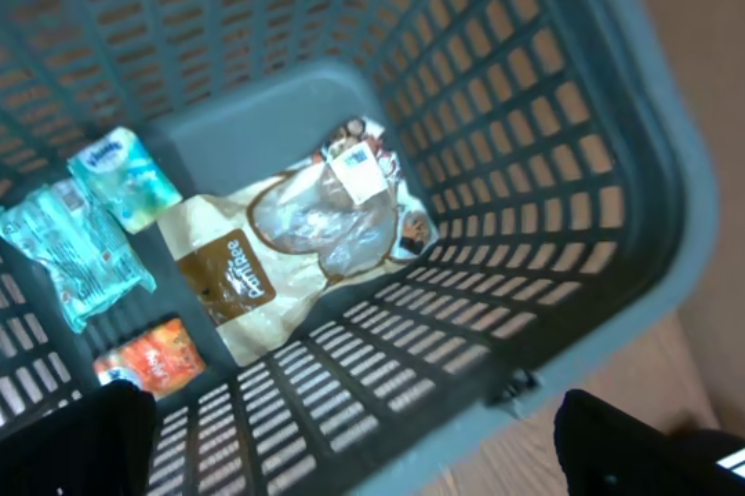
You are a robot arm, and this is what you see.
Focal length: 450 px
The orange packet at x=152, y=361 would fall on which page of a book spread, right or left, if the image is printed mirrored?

Right

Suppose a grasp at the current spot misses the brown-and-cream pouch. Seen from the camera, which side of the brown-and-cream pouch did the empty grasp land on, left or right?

Right

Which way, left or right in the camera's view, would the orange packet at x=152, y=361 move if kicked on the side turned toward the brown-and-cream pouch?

Left

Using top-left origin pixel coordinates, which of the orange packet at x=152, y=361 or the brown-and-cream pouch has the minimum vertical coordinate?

The brown-and-cream pouch

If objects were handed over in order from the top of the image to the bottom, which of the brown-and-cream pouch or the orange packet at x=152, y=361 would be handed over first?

The brown-and-cream pouch

